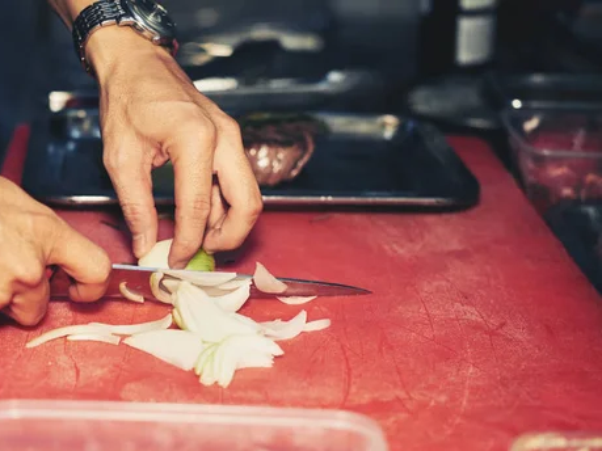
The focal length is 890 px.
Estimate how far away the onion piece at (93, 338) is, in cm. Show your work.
Endpoints: (67, 336), (120, 341)
Actual span ~ 3.1 cm
Span in pixels = sqrt((120 - 67)**2 + (341 - 336)**2) = 53 px
Depth = focal length * actual span / span in pixels = 890 * 3.1 / 53 = 52.1 cm
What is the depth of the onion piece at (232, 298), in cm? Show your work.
Endpoints: (216, 302), (250, 282)
Actual span ~ 2.5 cm
Span in pixels = sqrt((250 - 216)**2 + (302 - 282)**2) = 39 px
Depth = focal length * actual span / span in pixels = 890 * 2.5 / 39 = 57.1 cm
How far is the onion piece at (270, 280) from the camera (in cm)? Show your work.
Endpoints: (255, 263), (286, 289)
Actual span ~ 2.6 cm
Span in pixels = sqrt((286 - 255)**2 + (289 - 263)**2) = 40 px
Depth = focal length * actual span / span in pixels = 890 * 2.6 / 40 = 57.9 cm
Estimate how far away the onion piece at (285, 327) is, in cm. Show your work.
Endpoints: (260, 330), (306, 316)
Actual span ~ 2.9 cm
Span in pixels = sqrt((306 - 260)**2 + (330 - 316)**2) = 48 px
Depth = focal length * actual span / span in pixels = 890 * 2.9 / 48 = 53.8 cm
